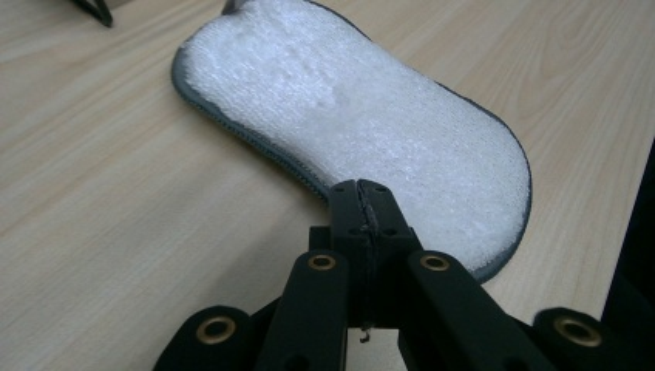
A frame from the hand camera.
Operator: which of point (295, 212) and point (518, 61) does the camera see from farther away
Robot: point (518, 61)
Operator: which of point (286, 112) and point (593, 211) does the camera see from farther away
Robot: point (593, 211)
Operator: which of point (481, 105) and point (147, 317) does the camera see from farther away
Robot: point (481, 105)
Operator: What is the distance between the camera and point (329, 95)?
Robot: 145 mm
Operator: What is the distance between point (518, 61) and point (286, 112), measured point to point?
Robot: 160 mm
